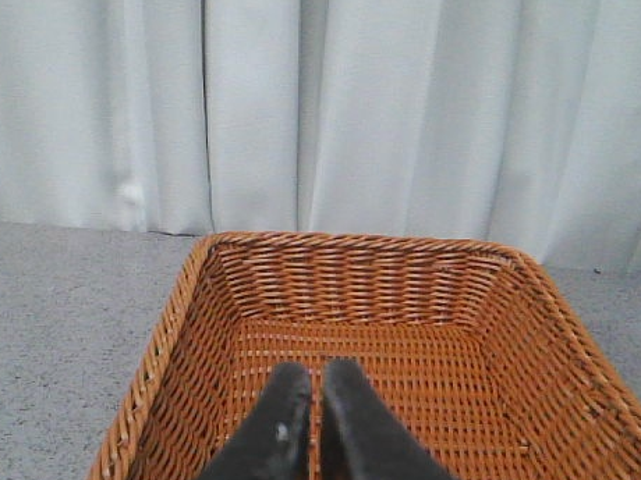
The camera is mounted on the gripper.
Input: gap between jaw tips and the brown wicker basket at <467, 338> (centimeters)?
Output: 38.6 centimeters
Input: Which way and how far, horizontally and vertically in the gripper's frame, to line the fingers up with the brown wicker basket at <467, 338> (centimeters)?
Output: right by 11.3 centimeters; down by 15.9 centimeters
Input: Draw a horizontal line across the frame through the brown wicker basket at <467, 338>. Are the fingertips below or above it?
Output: below
